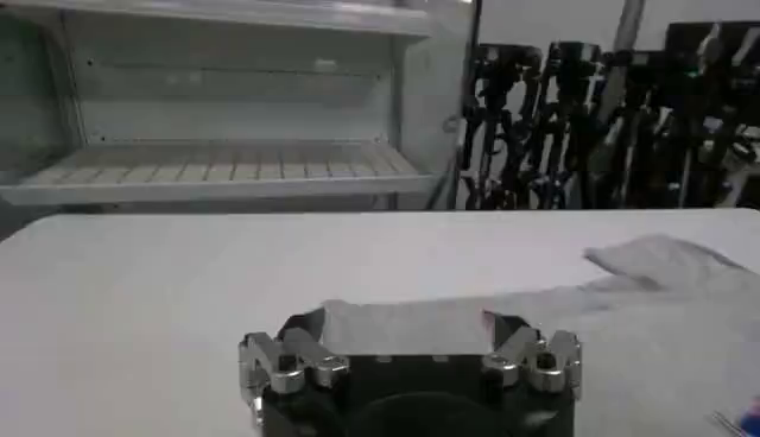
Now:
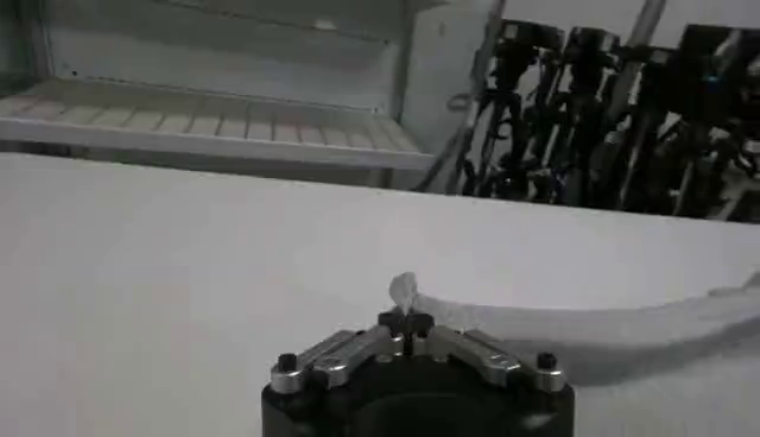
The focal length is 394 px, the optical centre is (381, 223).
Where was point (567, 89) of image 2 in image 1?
[555, 100]
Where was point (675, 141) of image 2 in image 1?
[669, 136]
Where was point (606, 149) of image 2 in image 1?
[606, 150]
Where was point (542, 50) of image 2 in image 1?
[524, 67]
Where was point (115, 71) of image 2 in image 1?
[137, 133]
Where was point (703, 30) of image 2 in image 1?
[686, 27]
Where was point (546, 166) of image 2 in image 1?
[545, 174]
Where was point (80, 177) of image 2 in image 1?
[120, 229]
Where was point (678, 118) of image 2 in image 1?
[670, 113]
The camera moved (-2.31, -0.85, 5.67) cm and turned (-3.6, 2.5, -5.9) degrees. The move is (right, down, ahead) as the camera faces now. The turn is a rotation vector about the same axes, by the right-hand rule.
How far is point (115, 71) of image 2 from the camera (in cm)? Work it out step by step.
Match in image 1: (137, 133)
Lens distortion: small
Corrected for the turn = (137, 133) rotated by (3.6, -2.5, 5.9) degrees = (120, 77)
Disparity in y = 77 - 71 = 6 px, too small to triangulate
Estimated depth ≈ 100.9 cm
